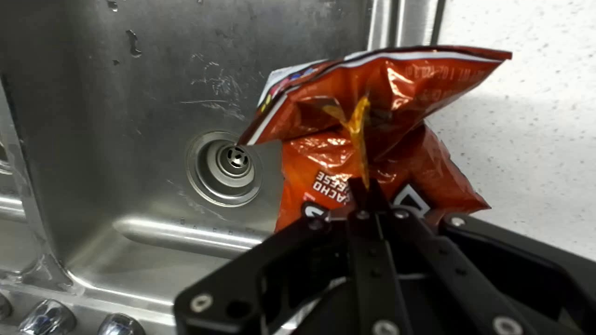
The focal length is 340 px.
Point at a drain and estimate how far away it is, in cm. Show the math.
Position in the image: (222, 163)
Endpoints: (191, 145), (255, 194)
Span in pixels = sqrt((255 - 191)^2 + (194 - 145)^2) = 81 px
Physical span ≈ 11.6 cm
Distance from the camera = focal length * physical span / span in pixels = 340 * 11.6 / 81 = 48.7 cm
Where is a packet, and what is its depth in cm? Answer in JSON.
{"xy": [346, 106], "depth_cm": 14.5}
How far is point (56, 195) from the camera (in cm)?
42.5
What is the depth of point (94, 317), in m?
0.451
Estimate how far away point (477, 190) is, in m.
0.292
